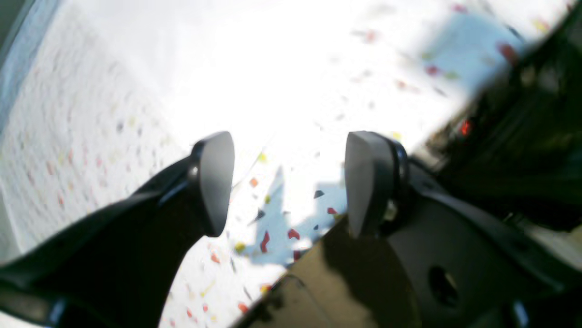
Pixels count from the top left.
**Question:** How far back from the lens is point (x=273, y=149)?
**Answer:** Point (x=273, y=149) sits about 0.236 m away.

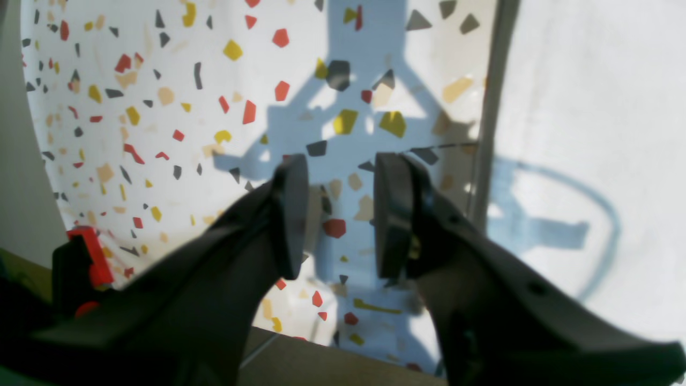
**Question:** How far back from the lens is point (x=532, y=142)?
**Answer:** Point (x=532, y=142) sits about 0.120 m away.

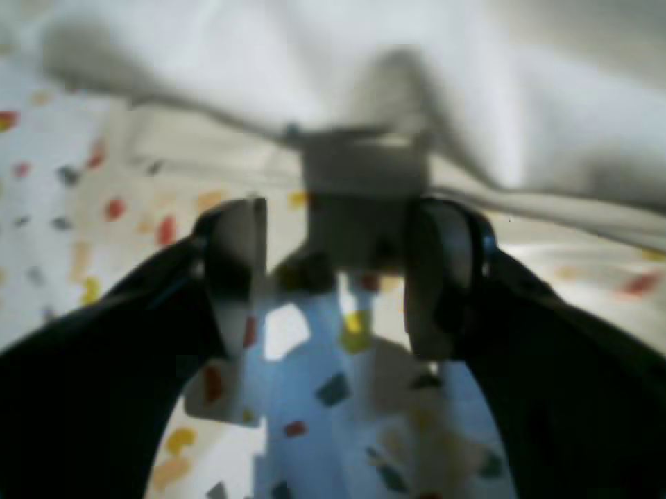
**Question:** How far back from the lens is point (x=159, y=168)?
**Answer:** Point (x=159, y=168) sits about 0.120 m away.

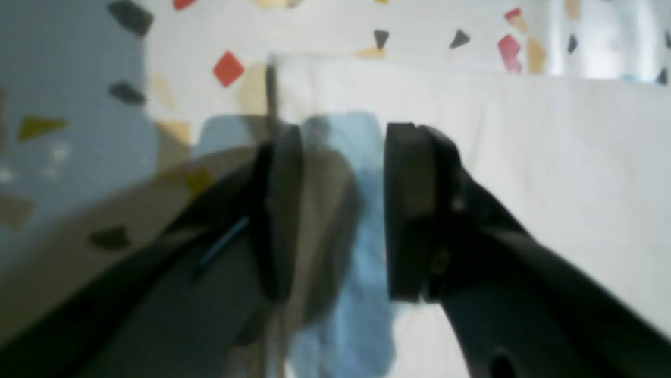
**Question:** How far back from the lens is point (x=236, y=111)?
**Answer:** Point (x=236, y=111) sits about 0.112 m away.

